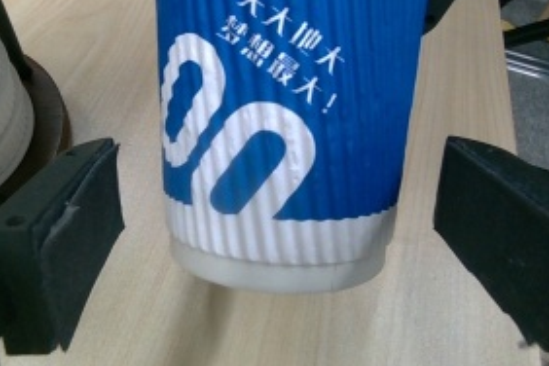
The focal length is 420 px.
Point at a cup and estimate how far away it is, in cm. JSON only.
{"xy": [273, 96], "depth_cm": 7.8}
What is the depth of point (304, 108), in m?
0.08
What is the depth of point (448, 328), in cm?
16.3
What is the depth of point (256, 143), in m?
0.08
